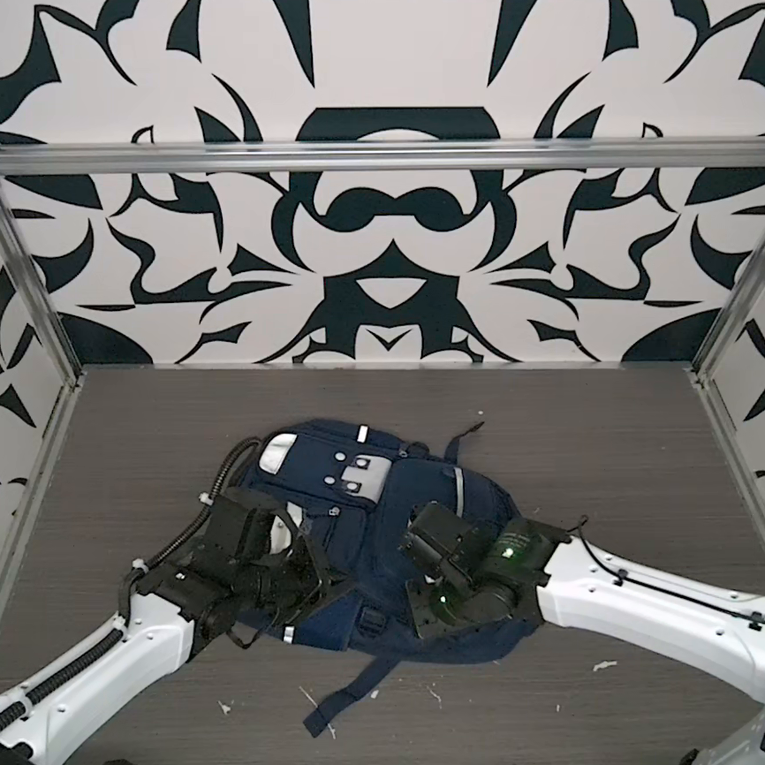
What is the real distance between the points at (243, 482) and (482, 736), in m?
0.454
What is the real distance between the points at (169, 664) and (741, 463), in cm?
103.3
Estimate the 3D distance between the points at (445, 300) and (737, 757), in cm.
81.9
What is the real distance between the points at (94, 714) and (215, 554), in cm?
19.1
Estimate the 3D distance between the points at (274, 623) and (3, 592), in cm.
50.4
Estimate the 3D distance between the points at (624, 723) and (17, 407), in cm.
103.3
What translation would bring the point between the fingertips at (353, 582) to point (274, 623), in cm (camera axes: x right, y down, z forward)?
-9.1, 3.5, -5.4
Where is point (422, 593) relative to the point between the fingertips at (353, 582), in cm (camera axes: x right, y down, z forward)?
7.7, -0.7, -8.5
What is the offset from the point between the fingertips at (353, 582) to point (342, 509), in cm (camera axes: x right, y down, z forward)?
-1.7, -8.0, 9.4
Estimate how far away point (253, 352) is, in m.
1.270
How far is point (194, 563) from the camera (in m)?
0.664
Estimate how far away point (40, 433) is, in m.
1.208
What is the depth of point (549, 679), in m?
0.872
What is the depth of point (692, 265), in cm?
113.6
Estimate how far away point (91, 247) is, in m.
1.094
